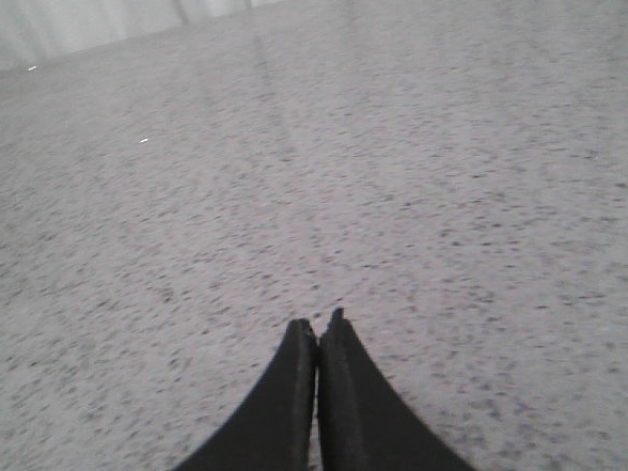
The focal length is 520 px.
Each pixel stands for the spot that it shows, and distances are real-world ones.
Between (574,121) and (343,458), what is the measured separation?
0.218 meters

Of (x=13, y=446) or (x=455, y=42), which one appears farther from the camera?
(x=455, y=42)

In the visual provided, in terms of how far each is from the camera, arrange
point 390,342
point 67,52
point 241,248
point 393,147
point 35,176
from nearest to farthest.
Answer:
point 390,342 → point 241,248 → point 393,147 → point 35,176 → point 67,52

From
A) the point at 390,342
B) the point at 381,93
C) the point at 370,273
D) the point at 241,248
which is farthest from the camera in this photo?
the point at 381,93

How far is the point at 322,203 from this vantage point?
23.6cm

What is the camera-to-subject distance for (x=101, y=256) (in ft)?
0.806

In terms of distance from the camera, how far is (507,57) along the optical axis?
309 mm

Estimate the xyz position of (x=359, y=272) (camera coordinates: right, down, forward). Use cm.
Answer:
(1.7, 1.4, 19.6)

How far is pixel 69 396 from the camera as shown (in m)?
0.184

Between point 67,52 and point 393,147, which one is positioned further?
point 67,52

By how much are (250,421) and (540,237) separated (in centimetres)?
14.6

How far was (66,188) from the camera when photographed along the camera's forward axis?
31.1 cm

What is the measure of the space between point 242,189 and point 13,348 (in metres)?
0.117

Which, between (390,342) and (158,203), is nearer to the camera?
(390,342)

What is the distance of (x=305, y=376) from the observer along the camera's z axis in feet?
0.292

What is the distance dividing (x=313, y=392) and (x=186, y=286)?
13.4 cm

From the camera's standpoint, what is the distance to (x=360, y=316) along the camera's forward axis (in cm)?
18.0

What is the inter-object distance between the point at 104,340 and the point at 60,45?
0.481 m

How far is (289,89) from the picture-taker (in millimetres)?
350

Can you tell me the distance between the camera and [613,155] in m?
0.213

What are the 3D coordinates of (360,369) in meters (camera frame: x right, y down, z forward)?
(0.008, 0.023, 0.092)

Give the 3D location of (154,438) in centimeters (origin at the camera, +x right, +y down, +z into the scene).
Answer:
(-4.8, 6.1, 16.3)

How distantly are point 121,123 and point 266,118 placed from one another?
119 millimetres
